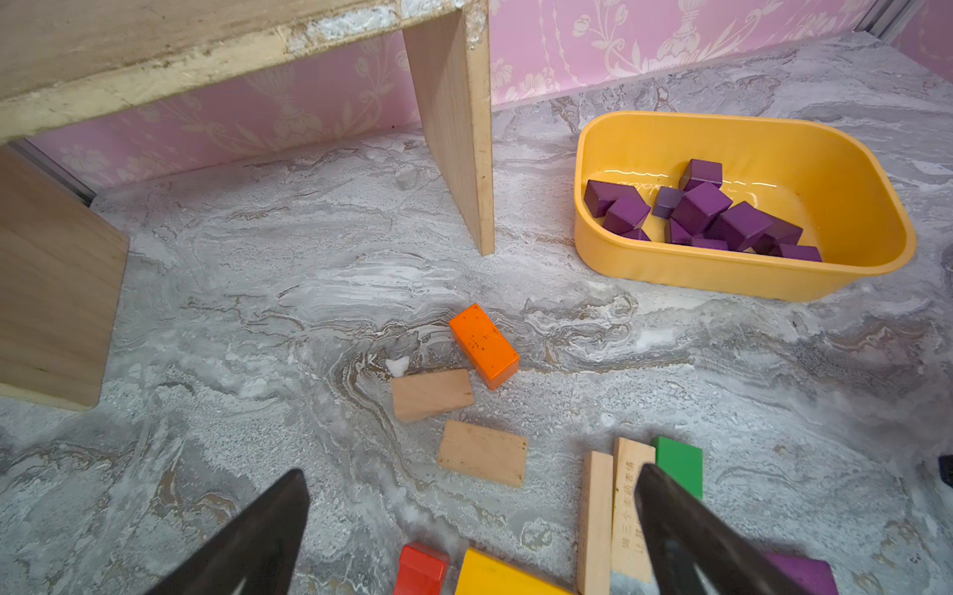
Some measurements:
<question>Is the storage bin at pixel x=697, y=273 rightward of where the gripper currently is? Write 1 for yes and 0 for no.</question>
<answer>1</answer>
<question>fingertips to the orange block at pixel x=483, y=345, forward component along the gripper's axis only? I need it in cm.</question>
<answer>Around 15.8 centimetres to go.</answer>
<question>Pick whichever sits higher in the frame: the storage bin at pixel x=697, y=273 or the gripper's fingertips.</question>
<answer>In the frame, the storage bin at pixel x=697, y=273 appears higher than the gripper's fingertips.</answer>
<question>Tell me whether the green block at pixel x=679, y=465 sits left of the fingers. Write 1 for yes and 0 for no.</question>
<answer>0</answer>
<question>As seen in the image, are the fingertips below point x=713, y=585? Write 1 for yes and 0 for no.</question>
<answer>0.</answer>
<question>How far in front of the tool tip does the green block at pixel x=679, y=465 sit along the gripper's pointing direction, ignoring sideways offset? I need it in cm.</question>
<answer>9.2 centimetres or so.</answer>
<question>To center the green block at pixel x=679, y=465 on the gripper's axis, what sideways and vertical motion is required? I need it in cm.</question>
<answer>Shift 14.2 centimetres right and 11.5 centimetres down.</answer>
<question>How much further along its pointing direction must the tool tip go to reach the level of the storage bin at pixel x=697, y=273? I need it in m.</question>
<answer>0.191 metres more.</answer>
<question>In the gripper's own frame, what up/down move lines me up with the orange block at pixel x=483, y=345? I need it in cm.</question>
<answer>Shift 6.8 centimetres down.</answer>
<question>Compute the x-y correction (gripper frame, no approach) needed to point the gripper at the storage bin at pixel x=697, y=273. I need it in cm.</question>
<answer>Go 18.6 centimetres right and 2.4 centimetres down.</answer>
